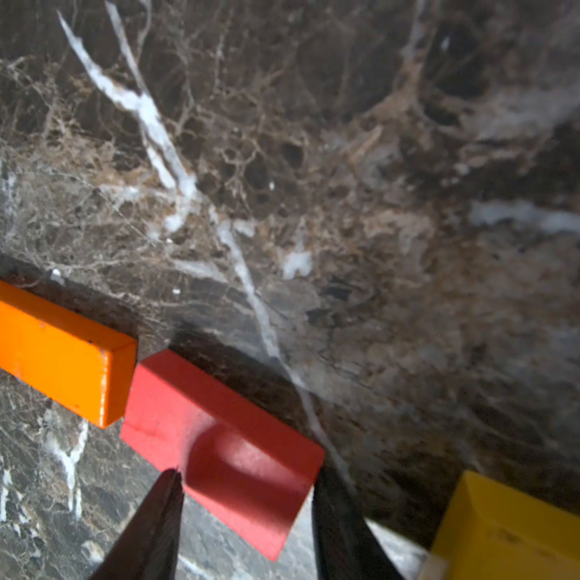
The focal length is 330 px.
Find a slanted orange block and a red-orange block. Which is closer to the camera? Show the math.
Slanted orange block: at (64, 353), depth ≈ 11.6 cm
Red-orange block: at (248, 464), depth ≈ 8.9 cm
Comparison: 8.9 < 11.6
Answer: red-orange block
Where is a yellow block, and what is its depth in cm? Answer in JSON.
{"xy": [505, 536], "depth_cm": 6.5}
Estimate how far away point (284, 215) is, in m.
0.09
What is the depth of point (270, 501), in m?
0.09
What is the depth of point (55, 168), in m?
0.12
